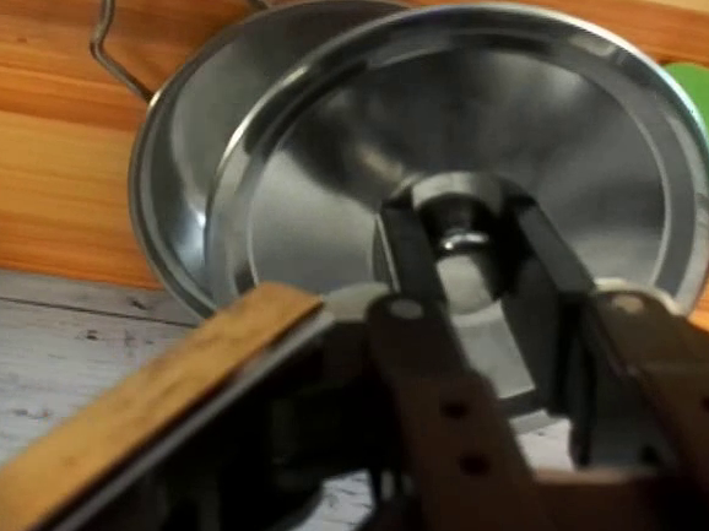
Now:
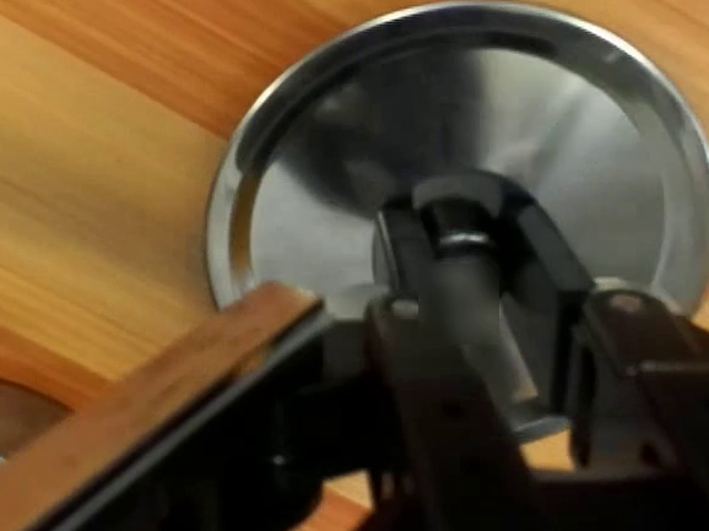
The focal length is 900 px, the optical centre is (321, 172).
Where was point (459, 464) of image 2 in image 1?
on the gripper
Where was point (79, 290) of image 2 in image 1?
out of view
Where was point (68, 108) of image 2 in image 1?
out of view
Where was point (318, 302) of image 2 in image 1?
on the gripper
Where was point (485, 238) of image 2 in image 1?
on the gripper
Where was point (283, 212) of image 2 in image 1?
moved
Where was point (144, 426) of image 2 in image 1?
on the gripper
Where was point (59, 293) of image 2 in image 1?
out of view
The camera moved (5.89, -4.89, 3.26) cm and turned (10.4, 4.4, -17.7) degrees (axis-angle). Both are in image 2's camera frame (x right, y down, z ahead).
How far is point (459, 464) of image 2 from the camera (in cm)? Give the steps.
Same point in image 1: it moves with the camera, so can't triangulate
Estimated depth ≈ 8.9 cm
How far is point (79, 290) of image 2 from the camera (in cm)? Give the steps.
Same point in image 1: out of view, so can't triangulate
Estimated depth ≈ 18.1 cm
